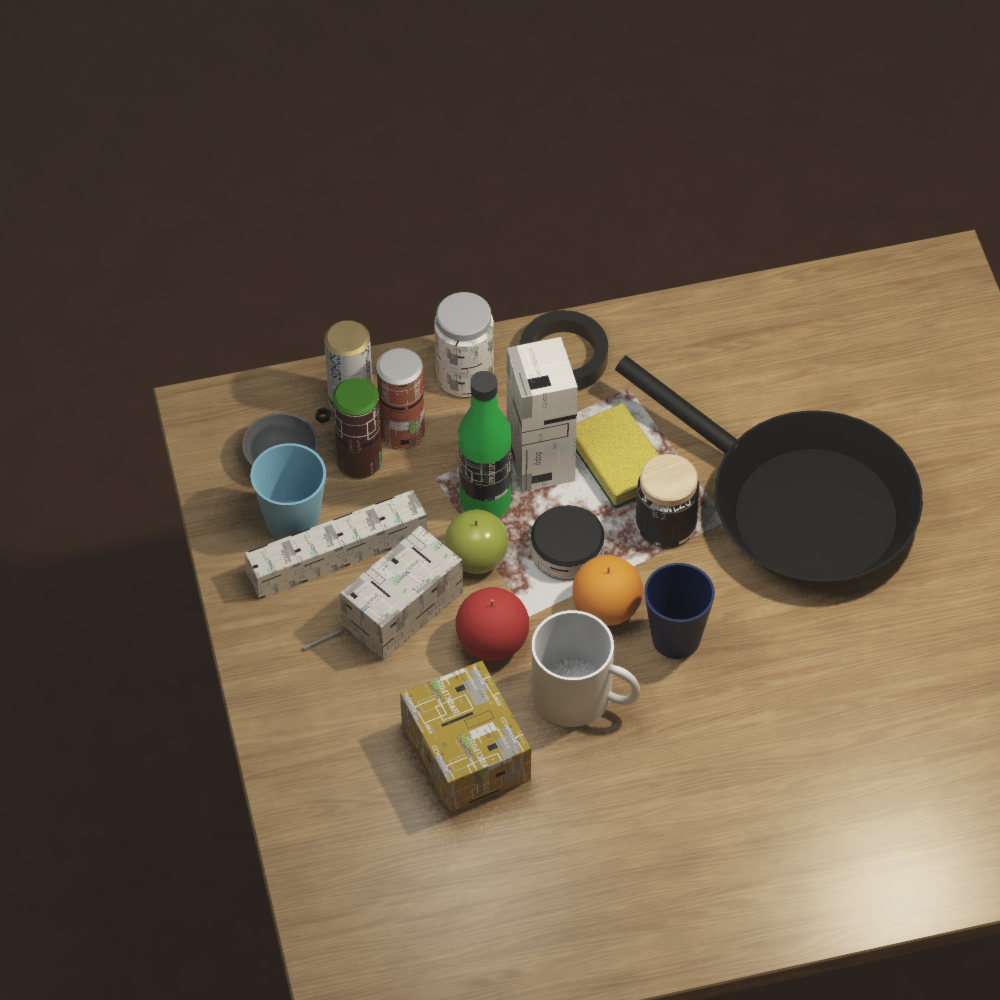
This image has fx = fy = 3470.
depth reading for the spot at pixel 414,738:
12.6 ft
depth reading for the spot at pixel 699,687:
12.8 ft
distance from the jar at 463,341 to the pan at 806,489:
1.4 ft
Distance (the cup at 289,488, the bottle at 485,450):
0.8 ft
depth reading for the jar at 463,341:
13.3 ft
